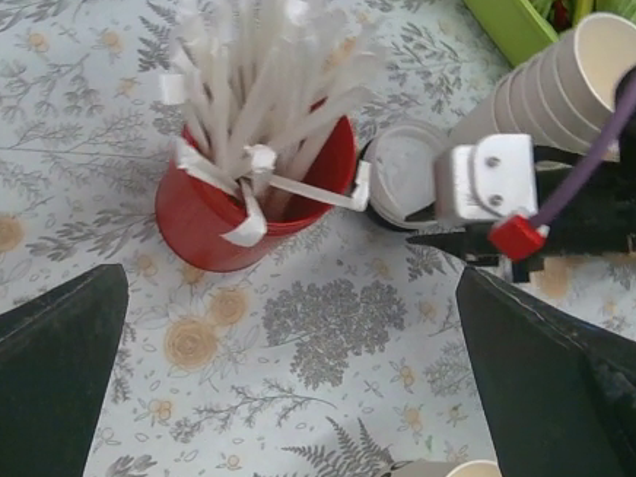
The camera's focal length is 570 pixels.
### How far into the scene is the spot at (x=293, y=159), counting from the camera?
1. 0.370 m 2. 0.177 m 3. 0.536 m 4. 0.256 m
1. 0.370 m

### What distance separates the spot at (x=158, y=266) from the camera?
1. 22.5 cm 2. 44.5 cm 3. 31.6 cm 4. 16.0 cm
2. 44.5 cm

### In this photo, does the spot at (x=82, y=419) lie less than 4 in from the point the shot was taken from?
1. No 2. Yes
1. No

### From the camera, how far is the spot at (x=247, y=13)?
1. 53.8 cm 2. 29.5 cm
2. 29.5 cm

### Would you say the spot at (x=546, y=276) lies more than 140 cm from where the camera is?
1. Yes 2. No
2. No

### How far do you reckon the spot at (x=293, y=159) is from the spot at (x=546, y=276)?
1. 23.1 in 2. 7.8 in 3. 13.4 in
3. 13.4 in

